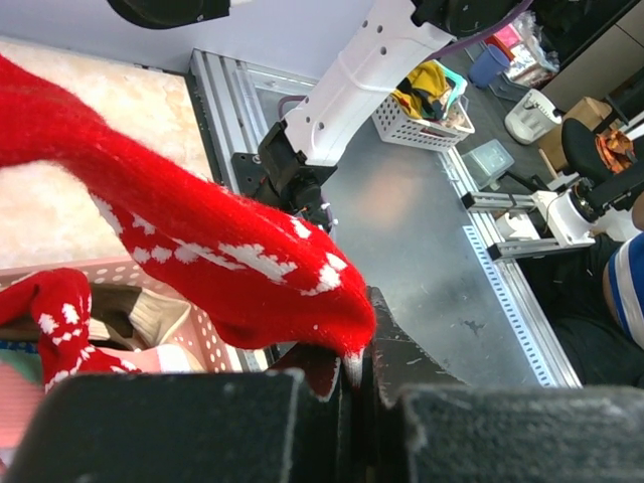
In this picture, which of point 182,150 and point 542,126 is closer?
point 182,150

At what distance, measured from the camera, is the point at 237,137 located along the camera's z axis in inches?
26.59

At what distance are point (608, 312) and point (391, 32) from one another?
0.93 meters

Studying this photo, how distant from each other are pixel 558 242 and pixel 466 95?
276.1cm

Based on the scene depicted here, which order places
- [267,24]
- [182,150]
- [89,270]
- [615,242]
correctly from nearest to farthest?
[89,270], [182,150], [267,24], [615,242]

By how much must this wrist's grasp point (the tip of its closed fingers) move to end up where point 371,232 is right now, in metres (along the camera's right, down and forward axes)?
(0.070, -0.033, 0.562)

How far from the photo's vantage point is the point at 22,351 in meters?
0.33

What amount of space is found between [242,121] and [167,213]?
653 mm

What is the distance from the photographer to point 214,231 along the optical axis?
8.2 centimetres

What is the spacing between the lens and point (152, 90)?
2.107 ft

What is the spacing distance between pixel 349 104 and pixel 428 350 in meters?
0.38

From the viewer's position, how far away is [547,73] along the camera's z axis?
12.667 feet

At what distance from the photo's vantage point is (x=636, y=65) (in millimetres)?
3483

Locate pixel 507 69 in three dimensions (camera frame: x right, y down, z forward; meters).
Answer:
(1.679, -1.552, 3.781)

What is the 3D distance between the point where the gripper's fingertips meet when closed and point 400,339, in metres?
0.05

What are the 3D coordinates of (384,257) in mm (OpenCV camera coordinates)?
(103, 25, 698)

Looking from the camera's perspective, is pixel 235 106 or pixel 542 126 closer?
pixel 235 106

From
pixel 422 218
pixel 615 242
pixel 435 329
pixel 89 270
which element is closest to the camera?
pixel 89 270

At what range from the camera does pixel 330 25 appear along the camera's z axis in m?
0.76

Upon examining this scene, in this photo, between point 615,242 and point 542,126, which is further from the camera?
point 542,126

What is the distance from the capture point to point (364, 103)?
1.433ft

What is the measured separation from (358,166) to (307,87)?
19.3cm

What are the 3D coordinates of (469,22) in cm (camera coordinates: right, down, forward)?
(12.4, -18.4, 35.4)

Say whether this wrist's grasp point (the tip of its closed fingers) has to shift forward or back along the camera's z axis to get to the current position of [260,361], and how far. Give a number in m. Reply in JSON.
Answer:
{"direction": "forward", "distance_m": 0.303}

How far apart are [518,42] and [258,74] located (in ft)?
12.89

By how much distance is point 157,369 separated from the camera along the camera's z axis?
373 mm

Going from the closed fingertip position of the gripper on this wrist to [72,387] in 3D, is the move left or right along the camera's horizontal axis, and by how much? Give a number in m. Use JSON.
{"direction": "left", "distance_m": 0.033}
